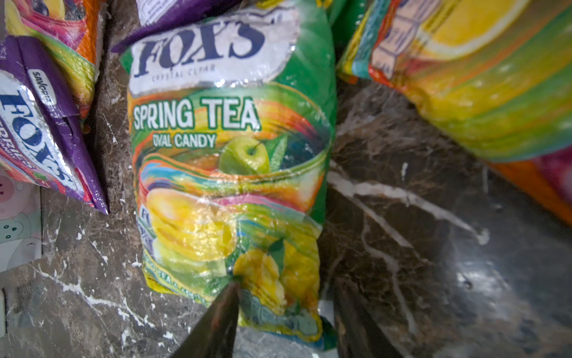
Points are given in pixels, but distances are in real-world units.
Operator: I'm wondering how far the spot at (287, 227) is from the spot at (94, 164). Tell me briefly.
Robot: Best guess: 222 millimetres.
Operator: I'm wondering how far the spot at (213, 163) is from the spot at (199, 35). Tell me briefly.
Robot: Best guess: 50 millimetres.
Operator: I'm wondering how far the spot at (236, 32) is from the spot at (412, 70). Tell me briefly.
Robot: Best guess: 62 millimetres.
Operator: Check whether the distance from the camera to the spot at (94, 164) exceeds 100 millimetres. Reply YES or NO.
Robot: YES
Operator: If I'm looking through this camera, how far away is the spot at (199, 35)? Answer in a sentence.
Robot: The camera is 82 millimetres from the spot at (199, 35).
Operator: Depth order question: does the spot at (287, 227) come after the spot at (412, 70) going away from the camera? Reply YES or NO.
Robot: YES
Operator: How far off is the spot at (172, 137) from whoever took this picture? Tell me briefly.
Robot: Approximately 85 millimetres.
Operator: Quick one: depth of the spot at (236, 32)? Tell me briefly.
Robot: 75 millimetres or so.
